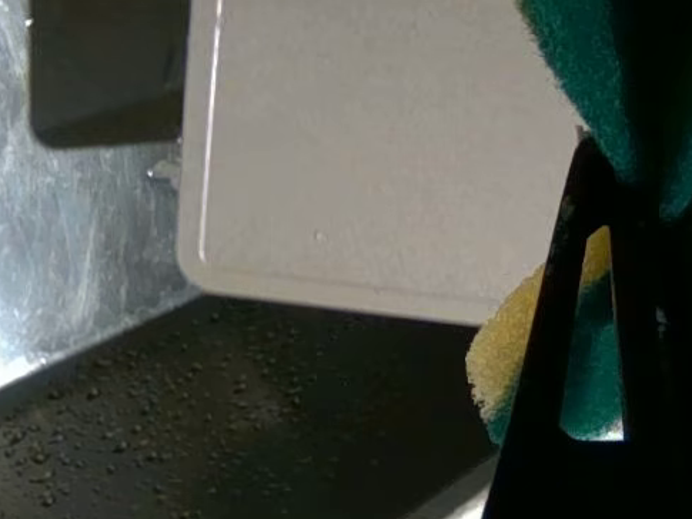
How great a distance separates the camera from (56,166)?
0.46 m

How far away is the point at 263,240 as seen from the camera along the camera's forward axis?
0.32 m

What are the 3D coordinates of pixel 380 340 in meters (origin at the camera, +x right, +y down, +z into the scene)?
(0.018, 0.038, 0.455)

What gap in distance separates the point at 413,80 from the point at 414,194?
3.8 cm

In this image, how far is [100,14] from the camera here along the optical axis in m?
0.45

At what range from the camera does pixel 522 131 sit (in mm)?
301

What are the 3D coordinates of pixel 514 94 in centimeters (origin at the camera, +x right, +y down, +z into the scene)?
(5.5, -5.4, 29.8)

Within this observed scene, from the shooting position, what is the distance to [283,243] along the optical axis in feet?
1.06

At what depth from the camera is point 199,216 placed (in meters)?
0.32

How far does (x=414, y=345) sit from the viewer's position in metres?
0.45

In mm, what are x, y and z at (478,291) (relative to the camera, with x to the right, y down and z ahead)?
(46, 11, 317)

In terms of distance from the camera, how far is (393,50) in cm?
30.0

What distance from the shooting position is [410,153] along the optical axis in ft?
1.01
